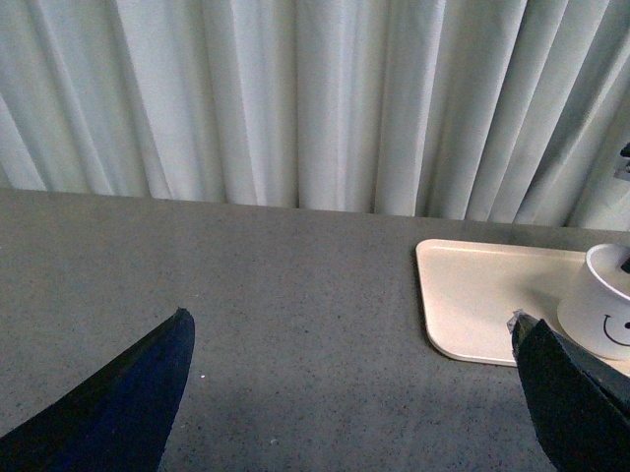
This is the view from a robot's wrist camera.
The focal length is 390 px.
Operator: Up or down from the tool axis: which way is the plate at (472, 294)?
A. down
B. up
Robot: A.
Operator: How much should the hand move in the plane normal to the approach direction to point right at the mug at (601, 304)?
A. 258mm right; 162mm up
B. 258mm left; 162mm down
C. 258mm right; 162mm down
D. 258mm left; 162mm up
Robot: C.
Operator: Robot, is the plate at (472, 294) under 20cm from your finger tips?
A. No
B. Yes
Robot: A.
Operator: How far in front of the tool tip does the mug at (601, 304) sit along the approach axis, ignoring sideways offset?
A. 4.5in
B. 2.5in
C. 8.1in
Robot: C.
